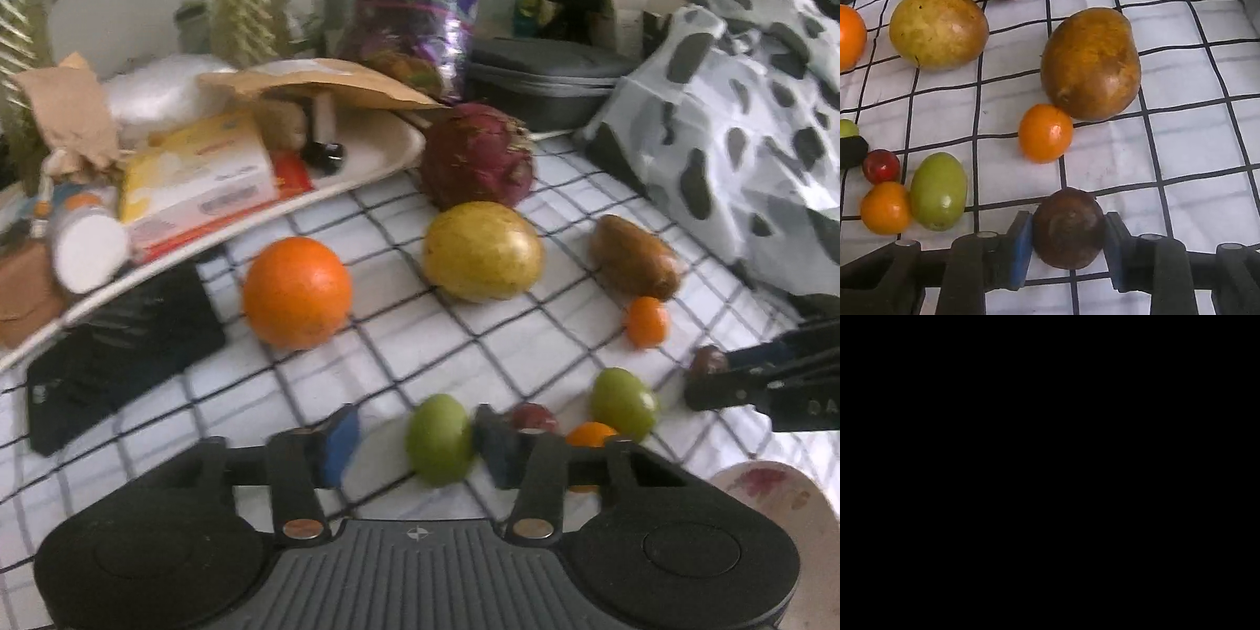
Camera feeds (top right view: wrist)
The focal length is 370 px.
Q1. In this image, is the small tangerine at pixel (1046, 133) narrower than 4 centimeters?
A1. Yes.

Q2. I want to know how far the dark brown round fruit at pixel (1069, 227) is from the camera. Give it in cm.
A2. Approx. 13.0 centimeters.

